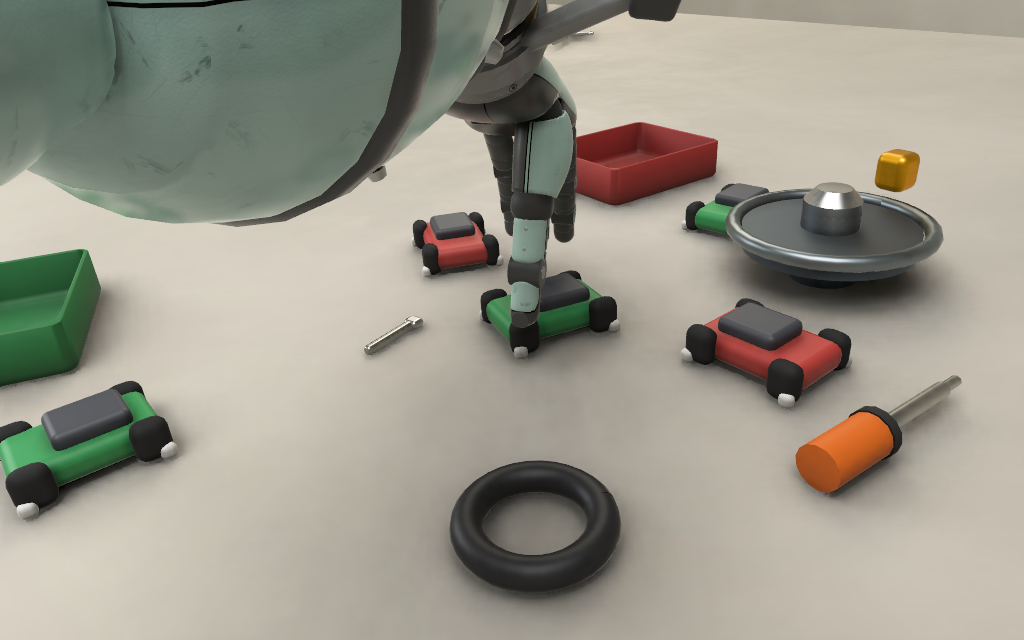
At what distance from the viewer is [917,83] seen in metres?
0.999

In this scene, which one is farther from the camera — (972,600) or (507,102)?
(507,102)

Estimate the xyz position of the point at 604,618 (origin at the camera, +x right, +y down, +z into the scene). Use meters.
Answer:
(0.033, 0.107, 0.270)

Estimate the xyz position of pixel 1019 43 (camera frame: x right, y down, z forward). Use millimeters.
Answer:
(818, -446, 1208)

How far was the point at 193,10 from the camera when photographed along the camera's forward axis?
0.376 feet

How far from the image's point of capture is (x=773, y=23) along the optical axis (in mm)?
1582

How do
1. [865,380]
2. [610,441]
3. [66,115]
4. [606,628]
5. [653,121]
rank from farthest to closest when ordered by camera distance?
1. [653,121]
2. [865,380]
3. [610,441]
4. [606,628]
5. [66,115]

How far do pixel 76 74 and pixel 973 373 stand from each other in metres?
0.420

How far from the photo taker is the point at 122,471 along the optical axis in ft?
1.191

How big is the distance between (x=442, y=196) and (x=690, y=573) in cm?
48.7

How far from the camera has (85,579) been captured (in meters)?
0.302

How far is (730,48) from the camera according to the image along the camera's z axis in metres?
1.337

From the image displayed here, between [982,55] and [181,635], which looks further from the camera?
[982,55]

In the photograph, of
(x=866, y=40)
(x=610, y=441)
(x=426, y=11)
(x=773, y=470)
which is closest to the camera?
(x=426, y=11)

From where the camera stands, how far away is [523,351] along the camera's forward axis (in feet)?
1.408

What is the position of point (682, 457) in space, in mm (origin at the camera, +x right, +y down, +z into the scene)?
(79, 64, 346)

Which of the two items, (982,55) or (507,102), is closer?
(507,102)

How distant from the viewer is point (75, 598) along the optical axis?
294 mm

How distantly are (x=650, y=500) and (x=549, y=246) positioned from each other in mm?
292

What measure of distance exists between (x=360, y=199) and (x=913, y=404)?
51.4cm

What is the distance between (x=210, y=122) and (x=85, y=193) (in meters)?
0.045

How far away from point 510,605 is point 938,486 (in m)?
0.190

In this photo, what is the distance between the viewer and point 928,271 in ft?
1.643
